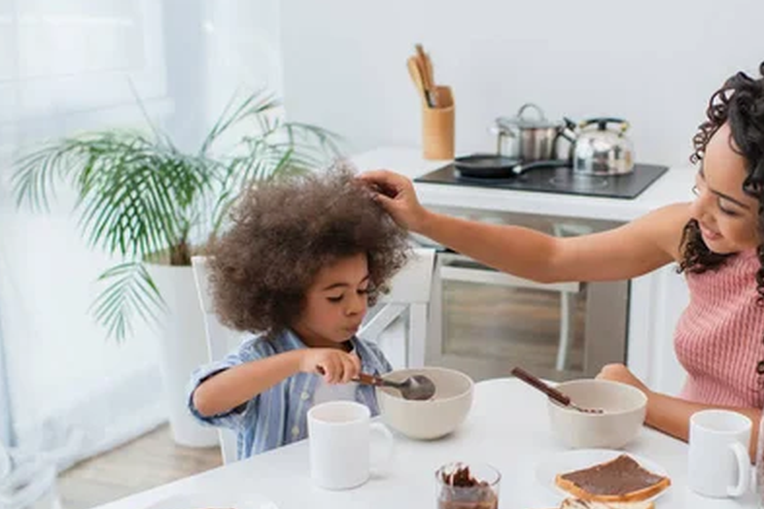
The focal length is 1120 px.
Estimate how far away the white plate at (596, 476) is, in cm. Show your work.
Edges: (537, 477), (669, 477)
Actual span across the view ≈ 17.5 cm
Span in the image = 669 - 537 = 132 px
Distance from the camera = focal length × actual span / span in the image = 1120 × 17.5 / 132 = 148.5 cm
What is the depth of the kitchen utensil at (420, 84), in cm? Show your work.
Edges: (408, 57), (430, 107)
Actual span across the view ≈ 15.5 cm
Span in the image = √((430 - 408)² + (107 - 57)²) = 55 px
Distance from the camera = focal length × actual span / span in the image = 1120 × 15.5 / 55 = 315.6 cm
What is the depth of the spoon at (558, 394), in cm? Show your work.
Edges: (511, 370), (595, 413)
Actual span across the view ≈ 13.3 cm
Span in the image = √((595 - 511)² + (413 - 370)²) = 94 px
Distance from the camera = focal length × actual span / span in the image = 1120 × 13.3 / 94 = 158.5 cm
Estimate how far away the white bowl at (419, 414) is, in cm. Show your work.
Edges: (377, 399), (473, 399)
Actual span across the view ≈ 13.2 cm
Span in the image = 473 - 377 = 96 px
Distance from the camera = focal length × actual span / span in the image = 1120 × 13.2 / 96 = 154.0 cm
